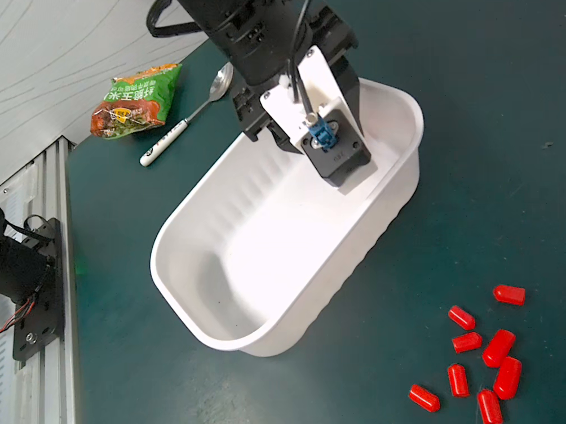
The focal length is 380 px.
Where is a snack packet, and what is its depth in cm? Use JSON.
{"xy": [135, 107], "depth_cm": 56.3}
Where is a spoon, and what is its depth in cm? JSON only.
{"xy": [158, 149], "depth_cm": 54.6}
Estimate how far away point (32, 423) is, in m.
0.408
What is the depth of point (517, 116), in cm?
34.7
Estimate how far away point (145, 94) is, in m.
0.573
